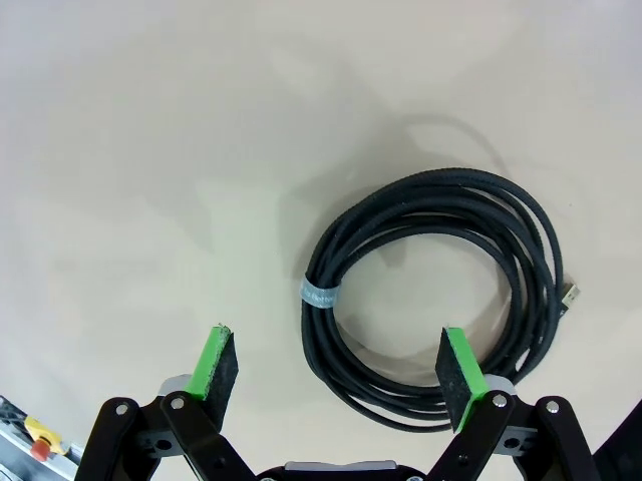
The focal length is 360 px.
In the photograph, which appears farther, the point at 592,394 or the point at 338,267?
the point at 592,394

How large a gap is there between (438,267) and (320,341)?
7.0 cm

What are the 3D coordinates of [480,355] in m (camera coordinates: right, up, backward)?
(0.092, -0.062, -0.192)

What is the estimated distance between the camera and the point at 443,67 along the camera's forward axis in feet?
0.45

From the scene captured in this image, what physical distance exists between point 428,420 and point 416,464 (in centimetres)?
6.9

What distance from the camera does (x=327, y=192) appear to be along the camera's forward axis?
16.5 cm

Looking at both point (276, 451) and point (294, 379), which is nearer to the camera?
point (294, 379)

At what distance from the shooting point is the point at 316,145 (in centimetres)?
15.8

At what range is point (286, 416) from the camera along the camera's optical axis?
0.22 meters

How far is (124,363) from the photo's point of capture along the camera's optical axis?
0.22 metres

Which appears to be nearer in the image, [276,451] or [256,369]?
[256,369]

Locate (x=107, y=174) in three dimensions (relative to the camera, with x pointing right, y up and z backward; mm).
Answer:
(-118, 41, -172)

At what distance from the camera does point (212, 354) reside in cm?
11.5

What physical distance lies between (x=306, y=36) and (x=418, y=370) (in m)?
0.18

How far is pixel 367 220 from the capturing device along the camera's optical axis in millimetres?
155

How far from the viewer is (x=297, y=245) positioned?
0.18 meters

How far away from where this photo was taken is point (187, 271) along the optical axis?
0.19 meters

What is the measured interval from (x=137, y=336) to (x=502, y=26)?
0.885 feet

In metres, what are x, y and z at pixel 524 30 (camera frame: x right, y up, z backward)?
(0.092, 0.100, -0.126)

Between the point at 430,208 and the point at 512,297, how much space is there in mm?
65

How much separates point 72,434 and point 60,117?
32.7cm
